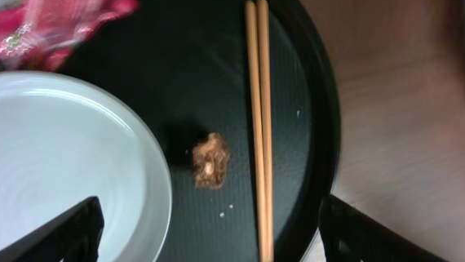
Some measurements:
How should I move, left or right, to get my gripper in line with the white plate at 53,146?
Pretty sure it's left.
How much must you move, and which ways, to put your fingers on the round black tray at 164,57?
The fingertips need to go 3.9 cm to the left, 2.0 cm up and 14.3 cm forward.
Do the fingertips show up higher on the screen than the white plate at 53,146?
No.
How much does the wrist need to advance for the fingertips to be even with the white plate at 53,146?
The white plate at 53,146 is 9.3 cm ahead.
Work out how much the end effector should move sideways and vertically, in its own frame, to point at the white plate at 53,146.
To center the white plate at 53,146 on the tool axis, the gripper moves 11.6 cm to the left and 3.3 cm down.
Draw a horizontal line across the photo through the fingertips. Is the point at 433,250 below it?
Yes.
